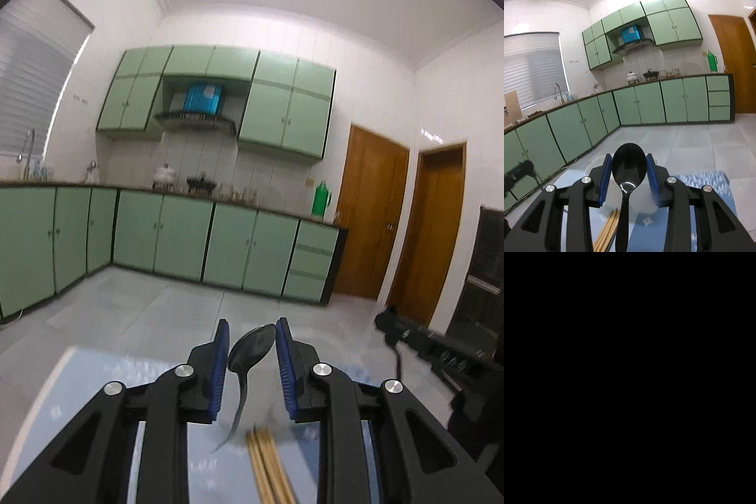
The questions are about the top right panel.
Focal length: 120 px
From the look of it, the surface at column 571, row 76 is 2.05 metres from the camera.
The surface at column 710, row 204 has a depth from the camera of 0.06 metres.
The surface at column 644, row 47 lies at roughly 2.05 metres from the camera.
